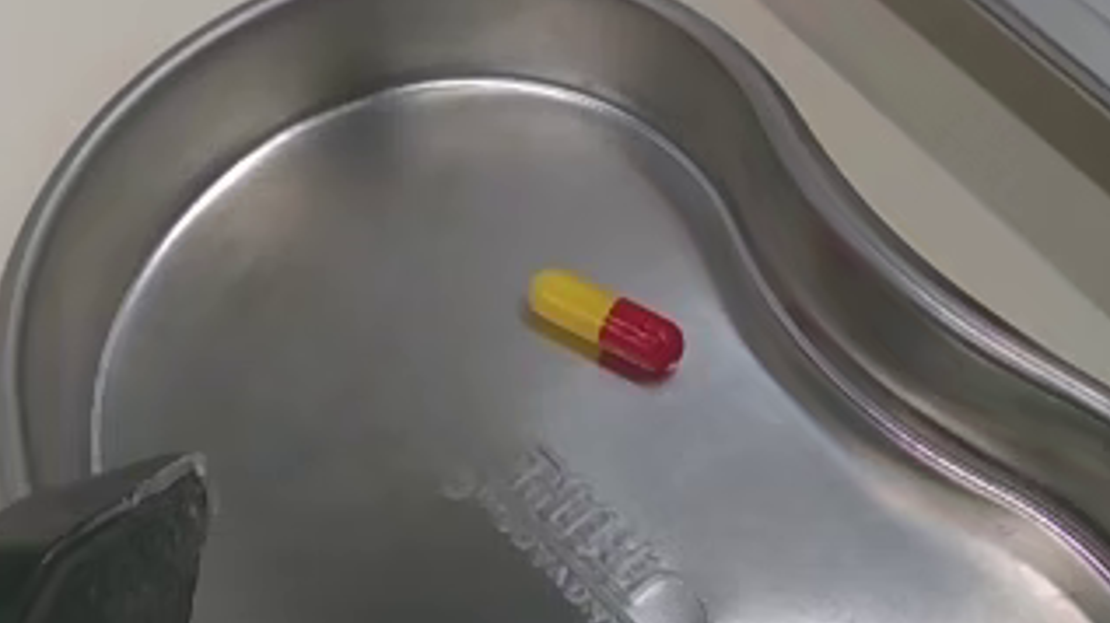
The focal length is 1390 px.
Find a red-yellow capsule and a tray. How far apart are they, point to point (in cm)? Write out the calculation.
Red-yellow capsule: pixel (576, 306), depth ≈ 19.0 cm
Tray: pixel (887, 516), depth ≈ 17.3 cm
Gap in the image plane ≈ 4.8 cm
Depth gap = 19.0 - 17.3 = 1.7 cm
Straight-line distance = √(gap in the image plane² + depth gap²) = √(4.8² + 1.7²) = 5.1 cm
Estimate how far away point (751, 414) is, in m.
0.181
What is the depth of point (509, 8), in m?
0.210
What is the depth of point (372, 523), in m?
0.177
